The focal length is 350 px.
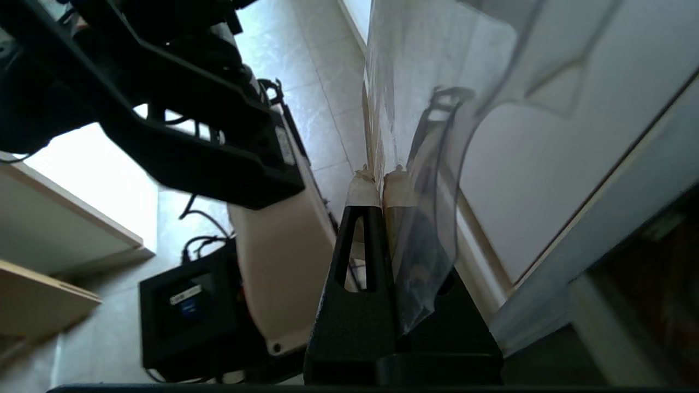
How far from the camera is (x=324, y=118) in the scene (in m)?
1.91

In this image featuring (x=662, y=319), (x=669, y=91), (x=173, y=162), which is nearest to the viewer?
(x=173, y=162)

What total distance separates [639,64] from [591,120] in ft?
0.41

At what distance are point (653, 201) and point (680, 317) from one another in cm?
18.5

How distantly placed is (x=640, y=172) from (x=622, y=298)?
0.17 metres

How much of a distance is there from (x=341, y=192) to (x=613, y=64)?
119.2cm

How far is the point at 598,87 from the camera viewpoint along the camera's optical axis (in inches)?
21.23

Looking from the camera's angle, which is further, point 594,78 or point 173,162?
point 594,78

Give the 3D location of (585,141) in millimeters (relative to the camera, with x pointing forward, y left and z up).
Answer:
(604, -396, 99)

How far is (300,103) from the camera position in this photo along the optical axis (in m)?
2.01

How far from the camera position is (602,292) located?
0.35 meters

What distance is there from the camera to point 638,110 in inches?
19.16

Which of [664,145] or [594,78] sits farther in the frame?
[594,78]

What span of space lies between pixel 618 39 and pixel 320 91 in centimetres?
168.7

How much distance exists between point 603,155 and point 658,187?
1.327 feet

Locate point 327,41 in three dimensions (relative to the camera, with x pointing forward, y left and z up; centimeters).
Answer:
(227.0, 15.8, 100.5)

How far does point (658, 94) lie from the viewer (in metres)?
0.45

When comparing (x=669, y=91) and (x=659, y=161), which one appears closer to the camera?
(x=659, y=161)

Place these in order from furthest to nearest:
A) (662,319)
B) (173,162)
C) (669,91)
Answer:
(669,91), (662,319), (173,162)

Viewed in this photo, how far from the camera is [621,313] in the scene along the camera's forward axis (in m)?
0.34

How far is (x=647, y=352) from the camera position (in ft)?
1.06

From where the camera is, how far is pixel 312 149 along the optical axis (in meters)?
1.80

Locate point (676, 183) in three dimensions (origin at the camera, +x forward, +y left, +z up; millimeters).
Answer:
(222, -203, 10)
